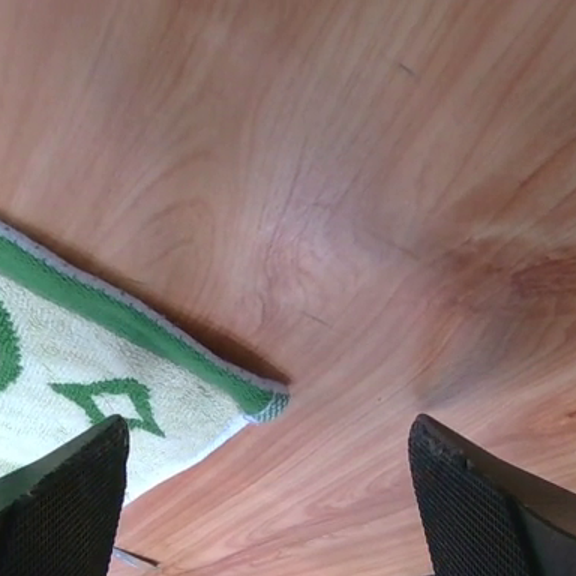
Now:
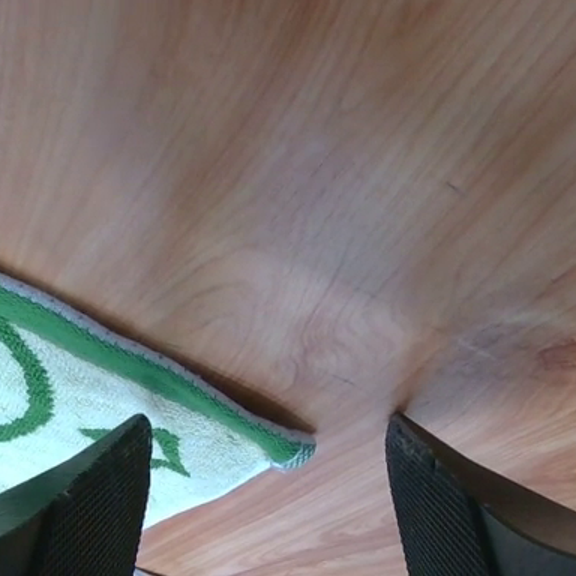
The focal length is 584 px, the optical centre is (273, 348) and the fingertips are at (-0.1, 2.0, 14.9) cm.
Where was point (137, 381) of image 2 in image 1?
[101, 323]
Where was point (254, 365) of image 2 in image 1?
[219, 301]
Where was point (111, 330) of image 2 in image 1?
[70, 263]
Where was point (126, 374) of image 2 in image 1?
[89, 314]
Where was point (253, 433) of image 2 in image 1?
[223, 381]
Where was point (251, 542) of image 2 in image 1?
[236, 518]
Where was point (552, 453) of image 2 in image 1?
[536, 401]
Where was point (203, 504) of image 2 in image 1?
[183, 472]
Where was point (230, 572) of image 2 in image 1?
[218, 555]
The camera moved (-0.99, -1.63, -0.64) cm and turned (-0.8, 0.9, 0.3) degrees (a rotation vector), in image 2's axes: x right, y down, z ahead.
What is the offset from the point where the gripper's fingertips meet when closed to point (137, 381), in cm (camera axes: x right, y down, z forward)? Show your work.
Match in image 1: (101, 323)
Lens distortion: small
Without the rotation = (101, 323) rotated by (0.8, -0.9, -0.3) degrees = (91, 316)
Parallax in y = 316 - 381 = -65 px
Pixels from centre = 316 - 348 = -32 px
Depth = (focal length × move down - pixels from centre × move ahead) / parallax = (584 × (-1.63) - (-32) × (-0.64)) / (-65) = (-951.92 - 20.48) / (-65) = -972.4 / (-65) = 15.0 cm
Right of the camera = (x - centre x) × depth / focal length = (137 - 273) × 15.0 / 584 = -3.5 cm
Down from the camera = (y - centre y) × depth / focal length = (381 - 348) × 15.0 / 584 = 0.8 cm
Offset = (right, down, depth) - fingertips = (-3.5, 0.8, 15.0) - (-0.1, 2.0, 14.9) = (-3.4, -1.2, 0.1) cm
Between the fingers? maybe
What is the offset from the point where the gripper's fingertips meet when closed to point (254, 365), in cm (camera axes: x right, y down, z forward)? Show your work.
Match in image 1: (219, 301)
Lens distortion: small
Without the rotation = (219, 301) rotated by (0.8, -0.9, -0.3) degrees = (209, 293)
Parallax in y = 293 - 365 = -72 px
Pixels from centre = 293 - 348 = -55 px
Depth = (focal length × move down - pixels from centre × move ahead) / parallax = (584 × (-1.63) - (-55) × (-0.64)) / (-72) = (-951.92 - 35.2) / (-72) = -987.12 / (-72) = 13.7 cm
Right of the camera = (x - centre x) × depth / focal length = (254 - 273) × 13.7 / 584 = -0.4 cm
Down from the camera = (y - centre y) × depth / focal length = (365 - 348) × 13.7 / 584 = 0.4 cm
Offset = (right, down, depth) - fingertips = (-0.4, 0.4, 13.7) - (-0.1, 2.0, 14.9) = (-0.3, -1.6, -1.2) cm
Between the fingers? no
